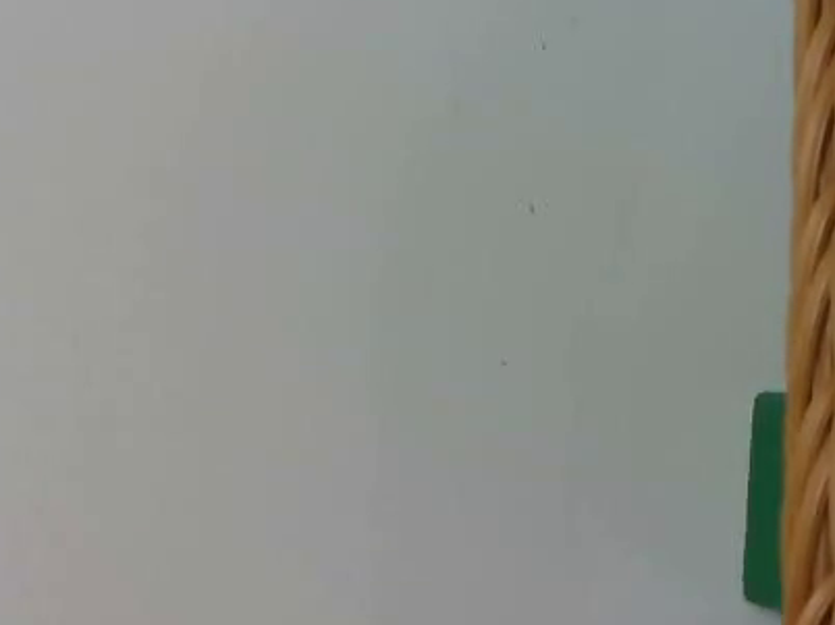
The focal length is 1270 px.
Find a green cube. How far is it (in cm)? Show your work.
Pixel: (765, 501)
Endpoints: (761, 607), (766, 391)
Size in pixels = √((766 - 761)² + (607 - 391)²) = 216 px
Actual size ≈ 5.2 cm
Depth = focal length × actual size / size in pixels = 1270 × 5.2 / 216 = 30.6 cm
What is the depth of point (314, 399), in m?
0.263
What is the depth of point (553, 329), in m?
0.294
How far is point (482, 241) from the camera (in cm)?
28.6
